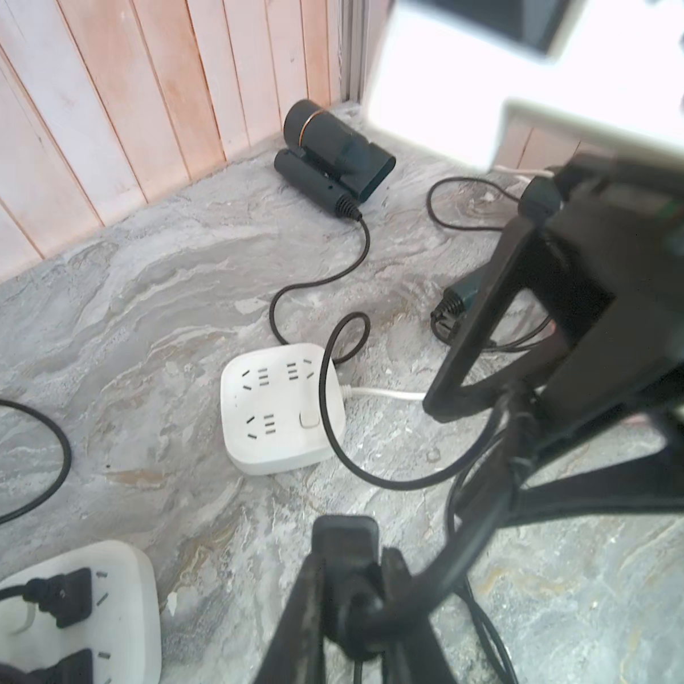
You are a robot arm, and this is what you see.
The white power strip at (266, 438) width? 7.7cm
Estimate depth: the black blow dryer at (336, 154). 47.5cm
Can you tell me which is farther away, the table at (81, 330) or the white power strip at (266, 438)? the table
